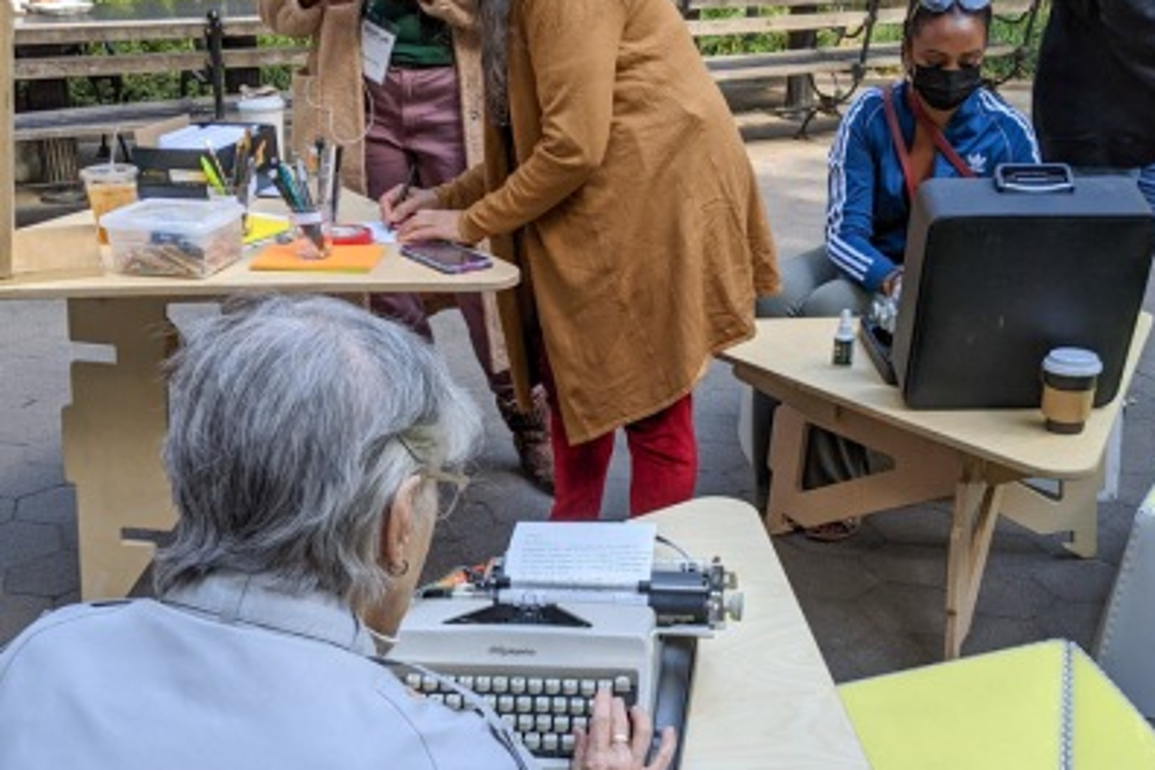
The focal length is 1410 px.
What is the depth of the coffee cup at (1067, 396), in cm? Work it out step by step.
Edge pixels: (1071, 347), (1071, 435)
True size ≈ 16.5 cm
Apparent size = 435 − 347 = 88 px
Depth = focal length × true size / apparent size = 1410 × 16.5 / 88 = 264.4 cm
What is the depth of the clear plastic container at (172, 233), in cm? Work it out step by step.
Edge pixels: (105, 238), (244, 237)
True size ≈ 26.1 cm
Apparent size = √((244 − 105)² + (238 − 237)²) = 139 px
Depth = focal length × true size / apparent size = 1410 × 26.1 / 139 = 264.8 cm
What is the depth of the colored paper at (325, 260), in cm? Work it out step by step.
Edge pixels: (254, 256), (382, 259)
True size ≈ 25.0 cm
Apparent size = √((382 − 254)² + (259 − 256)²) = 128 px
Depth = focal length × true size / apparent size = 1410 × 25.0 / 128 = 275.4 cm
